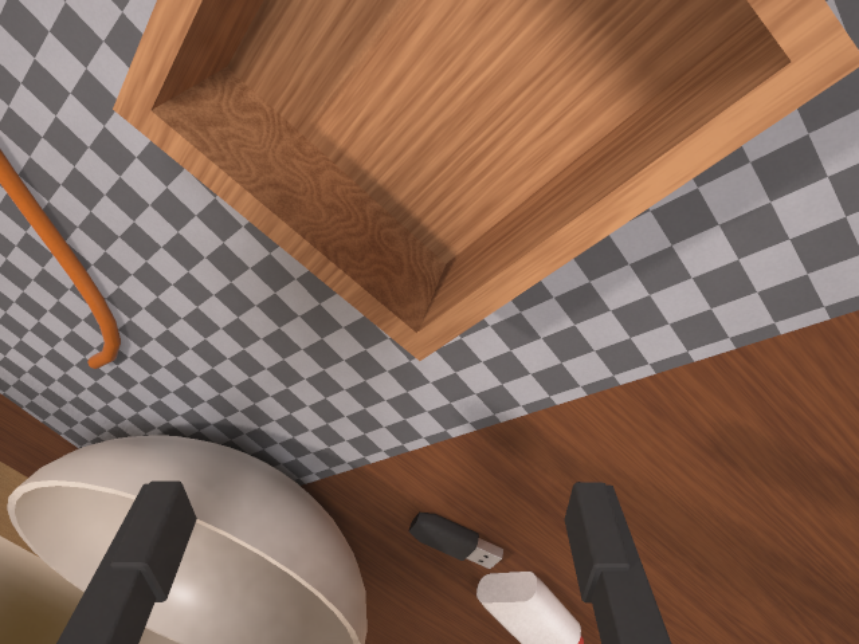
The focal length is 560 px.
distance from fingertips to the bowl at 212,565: 21.5 centimeters.
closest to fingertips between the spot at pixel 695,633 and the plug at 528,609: The plug at 528,609.
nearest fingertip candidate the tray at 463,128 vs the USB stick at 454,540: The tray.
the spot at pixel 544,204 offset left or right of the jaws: 3.4 centimeters right.
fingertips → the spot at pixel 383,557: 16.6 centimeters.
